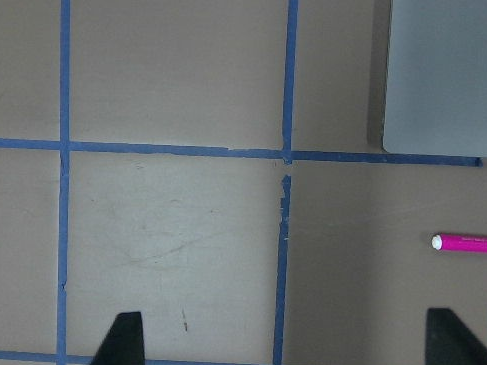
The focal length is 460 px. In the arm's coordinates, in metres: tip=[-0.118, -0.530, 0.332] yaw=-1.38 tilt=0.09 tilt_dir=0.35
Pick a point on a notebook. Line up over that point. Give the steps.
Notebook: pixel (475, 82)
Spot straight below the gripper: (264, 198)
Gap right in the image ~ 0.217 m
Gap up in the image ~ 0.118 m
Image right, in the arm's axes = (cos(yaw), sin(yaw)) = (cos(-1.38), sin(-1.38)) = (0.190, -0.982)
Image up, in the arm's axes = (-sin(yaw), cos(yaw)) = (0.982, 0.190)
Move = gap right * image right + gap up * image up = 0.217 * (0.190, -0.982) + 0.118 * (0.982, 0.190) = (0.157, -0.191) m
Target = tip + move = (-0.118, -0.530) + (0.157, -0.191) = (0.039, -0.721) m
Distance to move = sqrt(0.157**2 + (-0.191)**2) = 0.247 m
Lined up already (within 0.02 m)? 0.247 >= 0.02, so no
